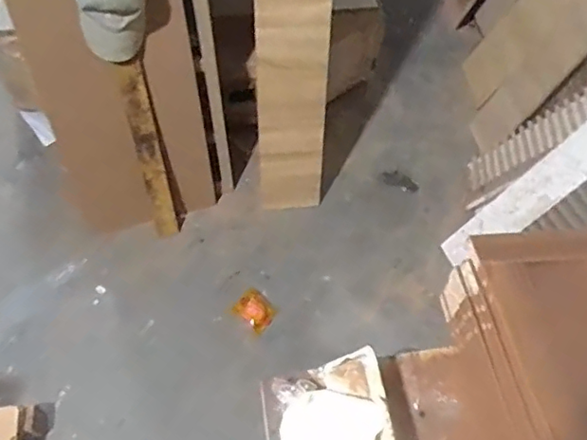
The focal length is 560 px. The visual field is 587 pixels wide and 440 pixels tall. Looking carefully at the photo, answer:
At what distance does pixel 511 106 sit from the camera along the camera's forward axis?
5.878ft

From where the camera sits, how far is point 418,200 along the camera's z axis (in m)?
1.848

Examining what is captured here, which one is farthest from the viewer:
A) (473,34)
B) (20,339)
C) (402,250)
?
(473,34)

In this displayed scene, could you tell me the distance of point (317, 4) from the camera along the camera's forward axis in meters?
1.325

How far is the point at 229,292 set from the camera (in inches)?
63.07

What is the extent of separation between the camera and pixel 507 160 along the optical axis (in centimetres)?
172.6

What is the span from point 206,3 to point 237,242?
0.674 meters

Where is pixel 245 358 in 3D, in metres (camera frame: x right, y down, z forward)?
(-0.133, 0.382, 1.563)

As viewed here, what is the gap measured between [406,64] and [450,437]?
5.675 feet

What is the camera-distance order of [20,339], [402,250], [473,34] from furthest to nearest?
[473,34], [402,250], [20,339]

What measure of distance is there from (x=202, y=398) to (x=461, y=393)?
948 millimetres

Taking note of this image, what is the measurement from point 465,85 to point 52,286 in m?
1.534

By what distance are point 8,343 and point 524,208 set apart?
1.439 meters

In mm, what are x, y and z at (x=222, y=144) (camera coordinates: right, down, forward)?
(-219, -234, 1715)

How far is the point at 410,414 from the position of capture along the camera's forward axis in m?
0.688

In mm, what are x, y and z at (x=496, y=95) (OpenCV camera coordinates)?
(696, -427, 1867)

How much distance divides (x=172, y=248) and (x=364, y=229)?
0.586 metres

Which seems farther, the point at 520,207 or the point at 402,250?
the point at 402,250

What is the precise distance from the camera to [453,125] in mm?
1926

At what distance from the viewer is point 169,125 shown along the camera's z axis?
1515 millimetres

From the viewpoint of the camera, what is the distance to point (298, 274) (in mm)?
1668

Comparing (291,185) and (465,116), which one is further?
(465,116)

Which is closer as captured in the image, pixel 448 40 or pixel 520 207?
pixel 520 207
